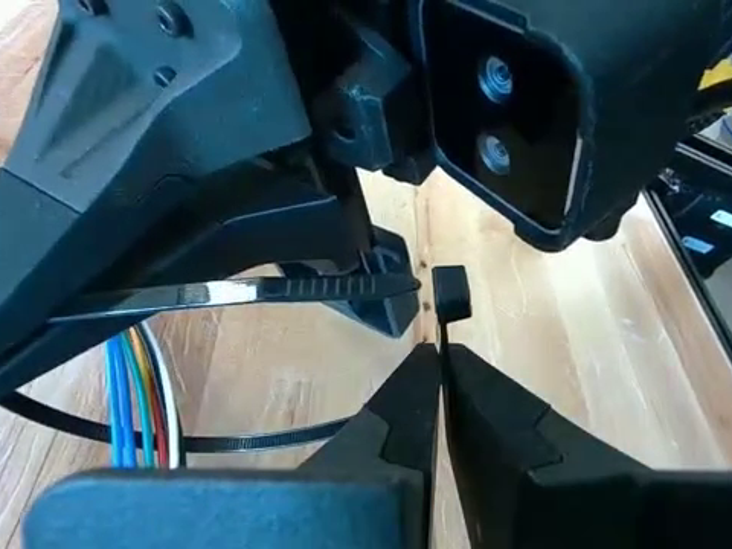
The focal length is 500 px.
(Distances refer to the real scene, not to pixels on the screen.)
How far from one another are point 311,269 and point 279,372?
75mm

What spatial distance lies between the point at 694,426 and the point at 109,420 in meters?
0.288

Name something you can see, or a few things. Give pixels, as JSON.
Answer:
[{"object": "black zip tie", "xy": [264, 287]}]

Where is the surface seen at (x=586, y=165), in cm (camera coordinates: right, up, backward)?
(3.9, 2.0, -8.7)

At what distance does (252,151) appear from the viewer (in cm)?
9.4

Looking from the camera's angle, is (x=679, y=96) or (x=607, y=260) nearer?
(x=679, y=96)

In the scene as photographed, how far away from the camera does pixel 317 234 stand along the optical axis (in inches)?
4.63

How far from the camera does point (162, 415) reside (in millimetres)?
164

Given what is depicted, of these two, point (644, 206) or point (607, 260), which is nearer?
point (607, 260)

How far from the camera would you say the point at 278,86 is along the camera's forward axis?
0.280 ft

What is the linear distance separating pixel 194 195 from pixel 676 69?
0.094 metres

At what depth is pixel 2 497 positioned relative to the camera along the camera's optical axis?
138mm

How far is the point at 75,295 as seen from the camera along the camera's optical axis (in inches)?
3.69

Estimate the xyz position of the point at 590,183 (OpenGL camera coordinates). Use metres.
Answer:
(0.042, 0.017, -0.090)

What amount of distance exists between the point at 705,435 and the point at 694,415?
0.037 ft

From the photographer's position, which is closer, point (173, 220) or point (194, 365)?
point (173, 220)

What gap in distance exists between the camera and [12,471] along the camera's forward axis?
0.467 ft

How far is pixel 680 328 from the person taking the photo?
0.316 m
